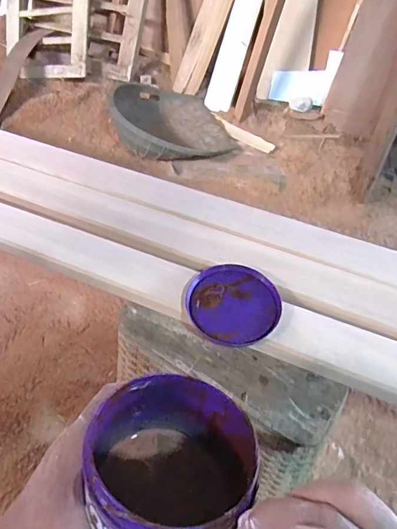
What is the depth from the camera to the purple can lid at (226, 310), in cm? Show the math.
Opposite edges: (182, 305), (282, 305)
Real size parallel to the image plane ≈ 11.9 cm
Apparent size = 282 - 182 = 100 px
Focal length ≈ 420 px
Distance from the camera = focal length · real size / apparent size = 420 · 11.9 / 100 = 50.0 cm
